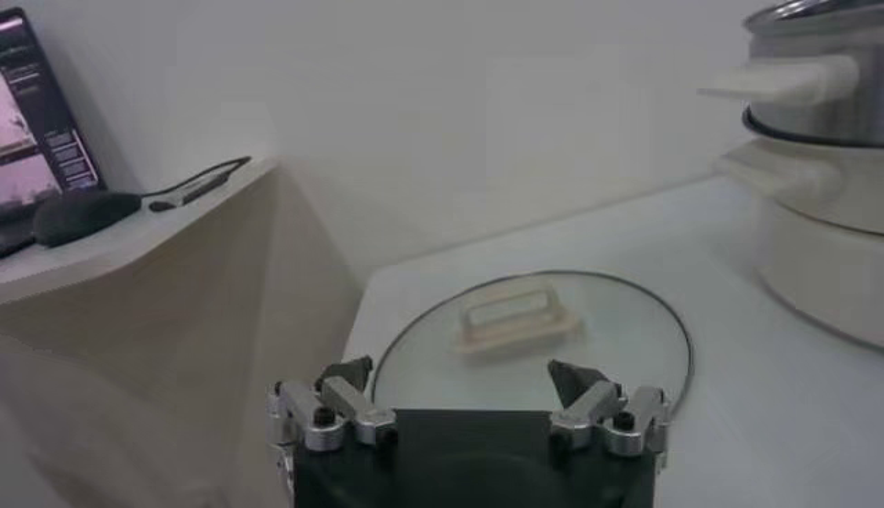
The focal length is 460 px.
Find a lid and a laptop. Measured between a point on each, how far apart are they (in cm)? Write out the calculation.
Lid: at (464, 360), depth ≈ 43.1 cm
Laptop: at (47, 164), depth ≈ 59.1 cm
Difference across the image ≈ 58.3 cm
Depth difference = 59.1 − 43.1 = 16.0 cm
Distance = √(difference across the image² + depth difference²) = √(58.3² + 16.0²) = 60.5 cm
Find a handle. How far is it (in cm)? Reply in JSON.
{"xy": [790, 82], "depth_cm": 25.4}
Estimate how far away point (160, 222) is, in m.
0.381
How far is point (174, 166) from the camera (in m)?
0.639
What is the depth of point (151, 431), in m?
0.818
